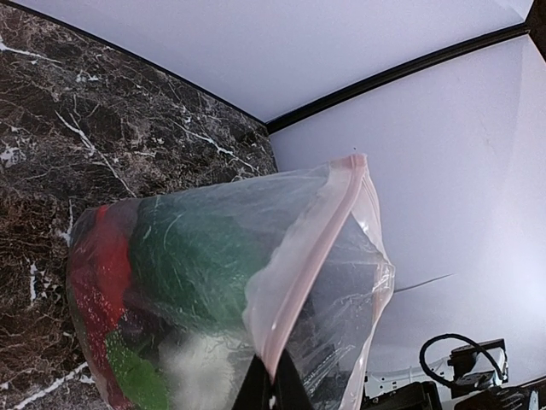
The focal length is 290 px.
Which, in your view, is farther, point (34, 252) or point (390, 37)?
point (390, 37)

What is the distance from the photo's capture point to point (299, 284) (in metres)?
0.079

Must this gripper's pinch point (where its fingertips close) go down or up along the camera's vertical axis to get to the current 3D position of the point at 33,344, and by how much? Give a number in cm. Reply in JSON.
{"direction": "down", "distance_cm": 8.5}

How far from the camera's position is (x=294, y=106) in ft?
2.891

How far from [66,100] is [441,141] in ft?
2.831

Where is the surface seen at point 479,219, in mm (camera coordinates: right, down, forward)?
(579, 36, 645)

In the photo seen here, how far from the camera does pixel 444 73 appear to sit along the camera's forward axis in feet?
2.305

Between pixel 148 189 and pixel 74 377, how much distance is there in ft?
0.922

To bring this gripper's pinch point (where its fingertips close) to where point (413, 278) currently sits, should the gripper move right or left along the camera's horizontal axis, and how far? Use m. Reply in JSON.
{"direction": "right", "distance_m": 0.407}

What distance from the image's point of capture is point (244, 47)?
0.568m

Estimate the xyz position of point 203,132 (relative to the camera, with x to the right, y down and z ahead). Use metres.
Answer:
(-0.131, -0.154, 0.592)

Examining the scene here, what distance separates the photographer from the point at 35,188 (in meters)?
0.261

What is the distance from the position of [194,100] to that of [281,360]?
0.604 metres

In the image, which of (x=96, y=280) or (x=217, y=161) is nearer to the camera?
(x=96, y=280)

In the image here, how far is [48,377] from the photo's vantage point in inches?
8.06

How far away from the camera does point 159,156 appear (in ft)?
1.504

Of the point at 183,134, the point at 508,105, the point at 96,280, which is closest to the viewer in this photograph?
the point at 96,280

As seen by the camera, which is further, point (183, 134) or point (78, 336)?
point (183, 134)

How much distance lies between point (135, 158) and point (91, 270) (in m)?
0.218

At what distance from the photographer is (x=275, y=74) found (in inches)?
27.24

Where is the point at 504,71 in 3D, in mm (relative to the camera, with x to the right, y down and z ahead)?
(712, -402, 603)

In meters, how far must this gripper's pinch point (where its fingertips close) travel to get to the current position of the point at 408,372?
0.585

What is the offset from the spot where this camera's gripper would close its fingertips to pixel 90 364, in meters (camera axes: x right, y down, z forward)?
(-0.191, 0.116, 0.153)

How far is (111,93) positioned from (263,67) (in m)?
0.383

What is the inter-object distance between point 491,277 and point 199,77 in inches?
35.76

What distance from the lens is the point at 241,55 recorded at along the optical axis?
59.0cm

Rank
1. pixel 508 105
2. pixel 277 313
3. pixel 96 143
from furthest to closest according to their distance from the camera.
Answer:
pixel 508 105 > pixel 96 143 > pixel 277 313
